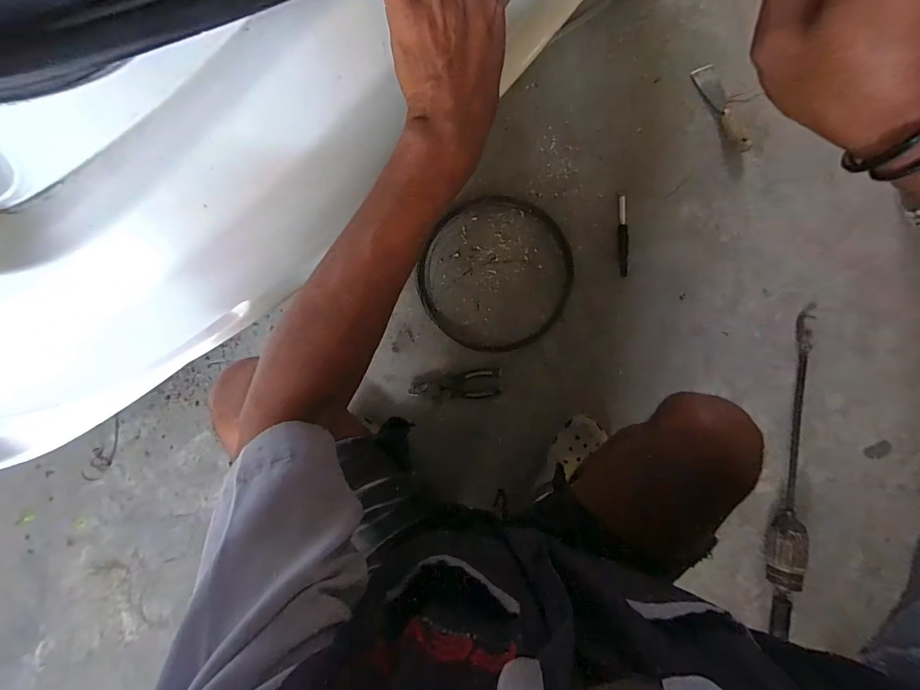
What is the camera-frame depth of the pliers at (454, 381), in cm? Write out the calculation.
Opposite edges: (408, 388), (500, 382)
True span across the line of sight ~ 17.2 cm
Span in pixels = sqrt((500 - 408)**2 + (388 - 382)**2) = 92 px
Focal length ~ 400 px
Distance from the camera = focal length * true span / span in pixels = 400 * 17.2 / 92 = 74.8 cm
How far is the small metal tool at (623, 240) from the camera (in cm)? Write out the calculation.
Opposite edges: (623, 194), (623, 276)
True span across the line of sight ~ 15.5 cm
Span in pixels = 276 - 194 = 82 px
Distance from the camera = focal length * true span / span in pixels = 400 * 15.5 / 82 = 75.6 cm
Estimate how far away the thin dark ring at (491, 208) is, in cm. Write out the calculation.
Opposite edges: (415, 273), (574, 273)
True span across the line of sight ~ 30.2 cm
Span in pixels = 574 - 415 = 159 px
Distance from the camera = focal length * true span / span in pixels = 400 * 30.2 / 159 = 76.0 cm
